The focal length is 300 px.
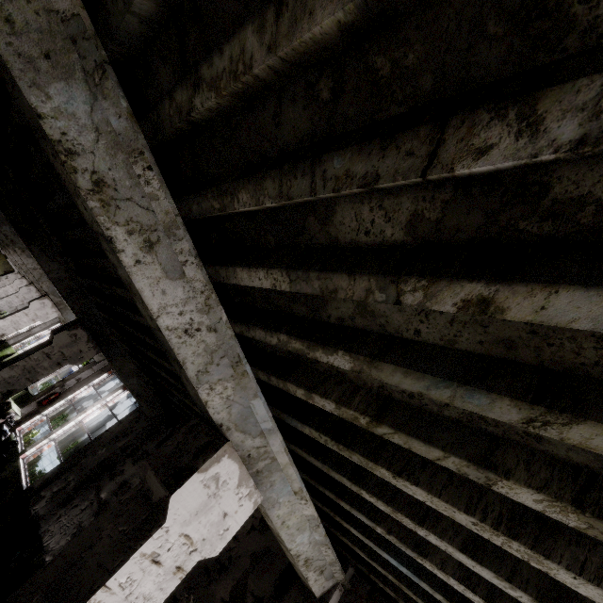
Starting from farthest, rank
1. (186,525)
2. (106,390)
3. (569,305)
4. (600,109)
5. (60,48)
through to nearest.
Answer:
(106,390), (186,525), (60,48), (569,305), (600,109)

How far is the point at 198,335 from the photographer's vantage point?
2225mm

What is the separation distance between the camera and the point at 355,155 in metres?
1.12

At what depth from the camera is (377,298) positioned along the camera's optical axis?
1.40 metres

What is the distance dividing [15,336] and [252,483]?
80.2ft

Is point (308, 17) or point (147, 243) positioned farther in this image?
point (147, 243)

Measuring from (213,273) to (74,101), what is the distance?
126 centimetres

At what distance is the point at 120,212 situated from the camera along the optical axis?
180 cm

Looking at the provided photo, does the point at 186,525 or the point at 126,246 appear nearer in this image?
the point at 126,246

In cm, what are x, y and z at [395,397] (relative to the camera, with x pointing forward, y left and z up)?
(195, -61, -62)

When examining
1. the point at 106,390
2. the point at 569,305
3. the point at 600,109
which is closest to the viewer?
the point at 600,109

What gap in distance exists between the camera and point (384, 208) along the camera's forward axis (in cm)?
133

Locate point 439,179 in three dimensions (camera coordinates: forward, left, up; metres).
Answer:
(1.07, -0.49, 0.43)

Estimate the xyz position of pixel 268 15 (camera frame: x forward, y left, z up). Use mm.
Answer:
(1072, 119, 1017)

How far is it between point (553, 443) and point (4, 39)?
316cm

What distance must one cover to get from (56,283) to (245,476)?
628 cm

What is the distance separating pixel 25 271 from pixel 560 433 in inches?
791

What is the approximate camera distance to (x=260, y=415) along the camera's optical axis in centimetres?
264

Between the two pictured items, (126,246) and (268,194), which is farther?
(126,246)

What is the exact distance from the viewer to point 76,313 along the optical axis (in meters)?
6.66

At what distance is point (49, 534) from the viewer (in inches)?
242

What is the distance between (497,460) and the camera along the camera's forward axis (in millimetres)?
1493

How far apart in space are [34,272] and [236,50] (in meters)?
13.0
